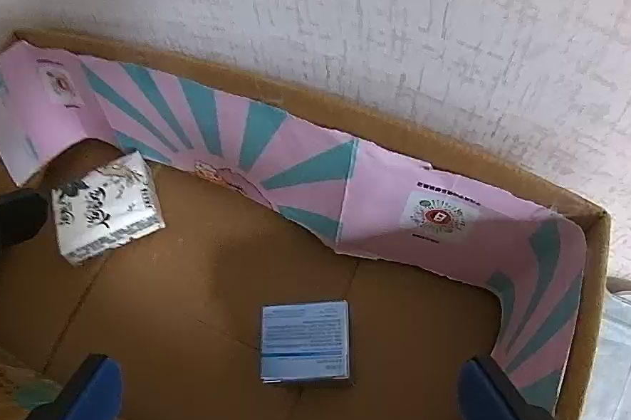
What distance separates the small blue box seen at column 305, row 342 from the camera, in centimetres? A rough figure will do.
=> 17 centimetres.
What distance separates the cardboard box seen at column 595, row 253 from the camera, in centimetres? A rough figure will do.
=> 12 centimetres.
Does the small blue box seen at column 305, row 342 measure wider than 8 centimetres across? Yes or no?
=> No.
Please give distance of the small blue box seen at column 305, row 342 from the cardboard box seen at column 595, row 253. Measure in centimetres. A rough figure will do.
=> 11 centimetres.
